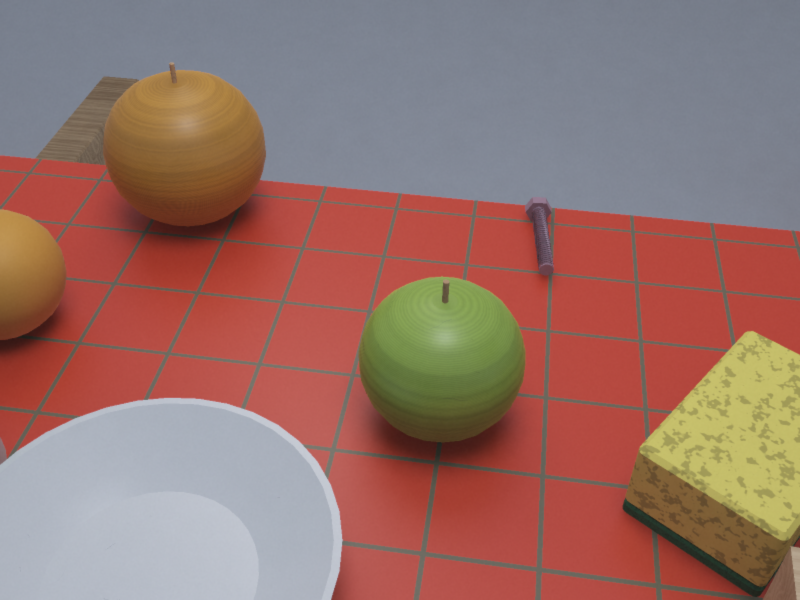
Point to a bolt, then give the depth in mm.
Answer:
[541,232], 477 mm

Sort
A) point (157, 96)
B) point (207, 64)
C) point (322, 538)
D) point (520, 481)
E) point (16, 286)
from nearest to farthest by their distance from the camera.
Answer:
point (322, 538), point (520, 481), point (16, 286), point (157, 96), point (207, 64)

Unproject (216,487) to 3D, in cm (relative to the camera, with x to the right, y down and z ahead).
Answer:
(-7.2, 7.4, 35.6)

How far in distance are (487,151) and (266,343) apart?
1870 millimetres

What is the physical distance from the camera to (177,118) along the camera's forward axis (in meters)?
0.441

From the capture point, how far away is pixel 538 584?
1.090 feet

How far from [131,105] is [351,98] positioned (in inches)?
79.73

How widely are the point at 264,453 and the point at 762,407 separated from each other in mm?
194

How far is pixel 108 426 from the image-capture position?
0.359m

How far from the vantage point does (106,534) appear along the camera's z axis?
1.121 ft

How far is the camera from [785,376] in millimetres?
360

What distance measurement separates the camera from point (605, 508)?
1.174 ft

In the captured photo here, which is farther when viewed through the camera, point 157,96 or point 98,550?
point 157,96

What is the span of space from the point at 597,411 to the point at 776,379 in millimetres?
75

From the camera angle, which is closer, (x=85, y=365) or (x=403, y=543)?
(x=403, y=543)

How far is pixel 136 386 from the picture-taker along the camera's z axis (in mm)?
404

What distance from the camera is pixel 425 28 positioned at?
275.3 cm

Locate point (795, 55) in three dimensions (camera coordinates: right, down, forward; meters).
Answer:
(1.159, -0.717, 2.643)
